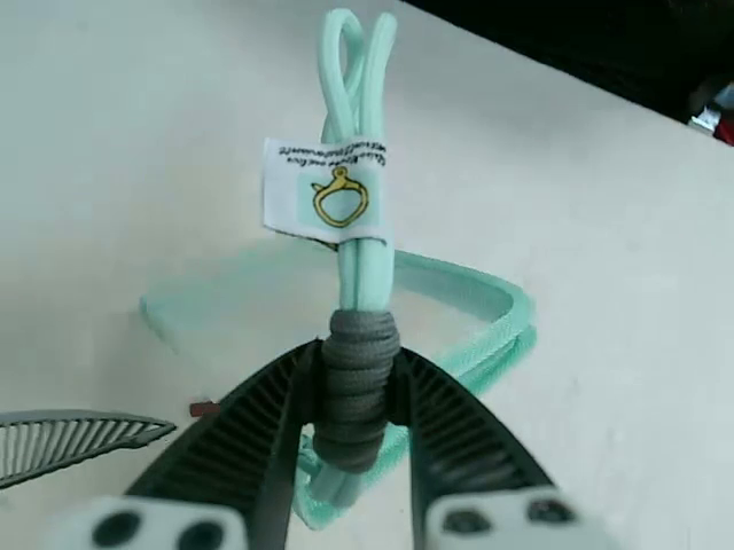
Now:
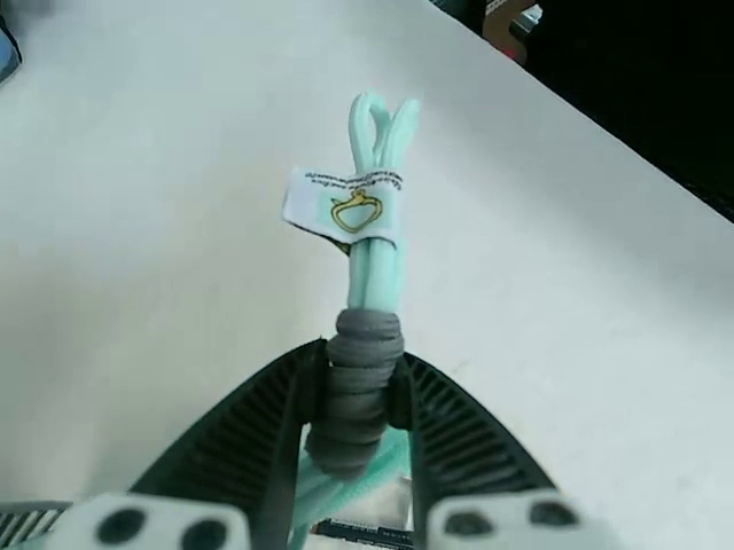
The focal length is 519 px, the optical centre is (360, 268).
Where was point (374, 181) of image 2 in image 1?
moved
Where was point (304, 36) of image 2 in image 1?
out of view
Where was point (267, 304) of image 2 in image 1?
[169, 224]
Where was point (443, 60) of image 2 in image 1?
out of view
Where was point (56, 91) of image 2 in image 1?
out of view
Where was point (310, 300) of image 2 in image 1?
[209, 213]
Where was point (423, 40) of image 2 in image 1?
out of view
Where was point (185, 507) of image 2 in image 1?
on the gripper
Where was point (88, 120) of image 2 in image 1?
out of view
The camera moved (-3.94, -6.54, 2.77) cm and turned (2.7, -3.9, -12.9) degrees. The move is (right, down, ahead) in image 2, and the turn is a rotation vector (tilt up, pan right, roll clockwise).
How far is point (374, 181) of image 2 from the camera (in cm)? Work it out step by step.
Same point in image 1: it moved, so can't triangulate
Depth: about 14.2 cm
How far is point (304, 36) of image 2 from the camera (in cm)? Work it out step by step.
Same point in image 1: out of view, so can't triangulate
Depth: about 43.1 cm
